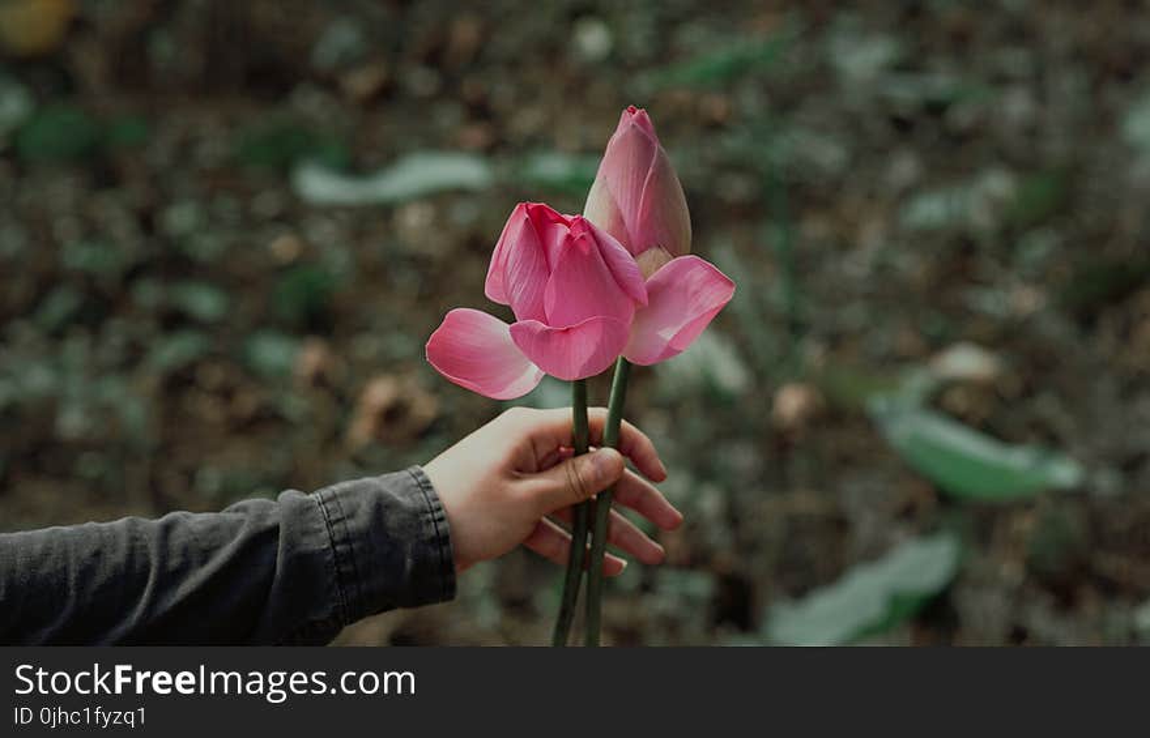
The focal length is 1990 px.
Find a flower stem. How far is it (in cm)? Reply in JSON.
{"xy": [605, 503], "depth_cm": 130.6}
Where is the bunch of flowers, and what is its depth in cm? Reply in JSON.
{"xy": [588, 311], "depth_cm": 121.2}
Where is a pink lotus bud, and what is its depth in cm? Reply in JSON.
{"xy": [640, 195], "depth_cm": 125.0}
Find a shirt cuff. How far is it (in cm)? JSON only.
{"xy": [388, 544], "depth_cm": 142.9}
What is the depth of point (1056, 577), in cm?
259.5
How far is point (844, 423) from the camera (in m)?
2.987
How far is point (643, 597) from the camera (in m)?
2.622
